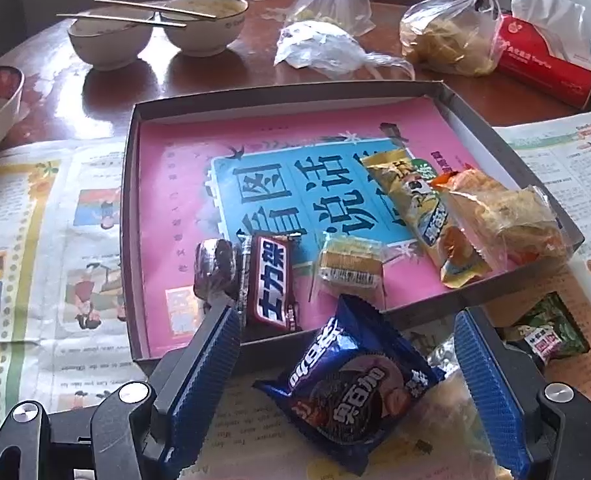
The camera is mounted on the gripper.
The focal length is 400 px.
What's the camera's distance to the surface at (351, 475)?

about 180 mm

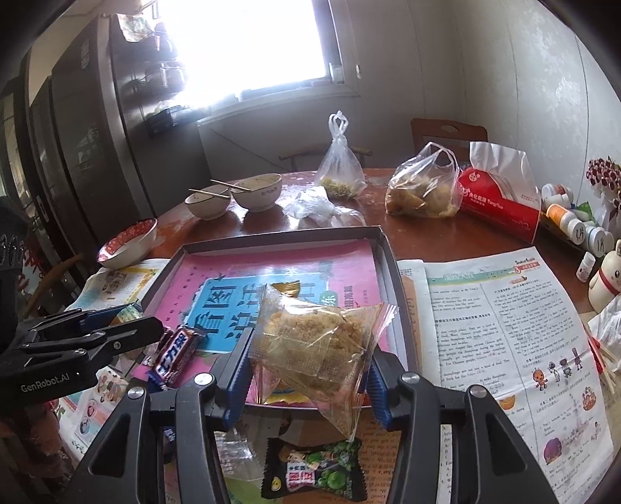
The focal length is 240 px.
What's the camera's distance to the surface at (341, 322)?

about 96 mm

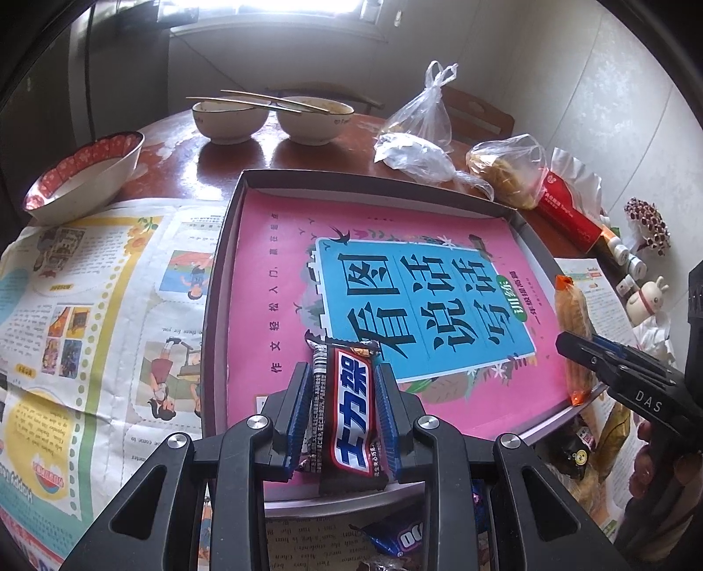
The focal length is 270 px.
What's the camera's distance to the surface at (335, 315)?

about 165 mm

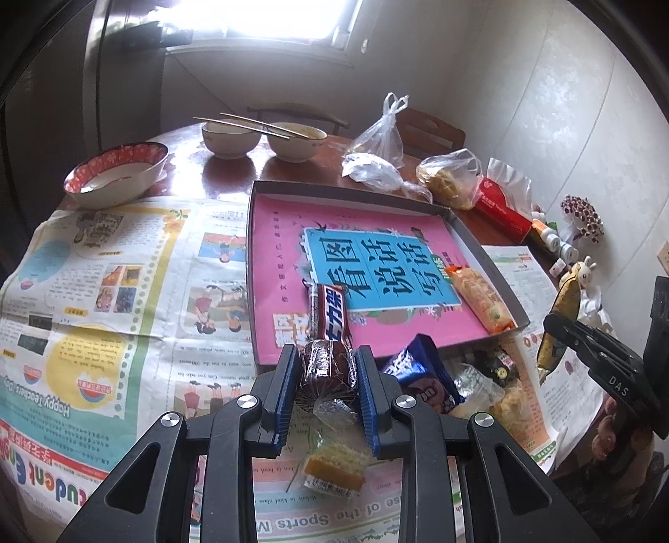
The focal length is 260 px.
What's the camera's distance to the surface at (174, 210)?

about 270 mm

